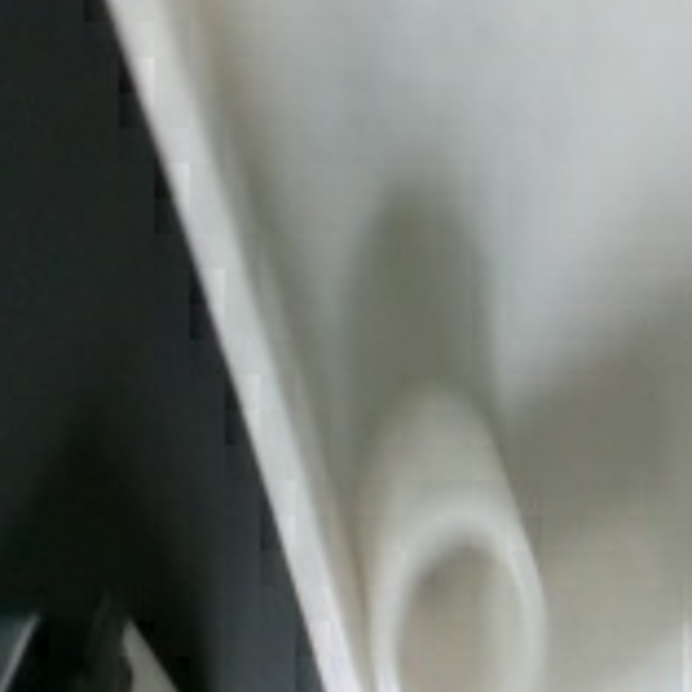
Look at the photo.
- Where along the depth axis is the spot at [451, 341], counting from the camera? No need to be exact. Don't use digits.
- one hundred forty-eight millimetres
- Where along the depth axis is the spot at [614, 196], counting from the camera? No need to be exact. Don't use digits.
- one hundred forty-three millimetres
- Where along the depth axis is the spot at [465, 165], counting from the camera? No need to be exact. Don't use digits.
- one hundred thirty-nine millimetres
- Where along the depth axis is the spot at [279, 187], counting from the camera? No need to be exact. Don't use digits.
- one hundred thirty-seven millimetres
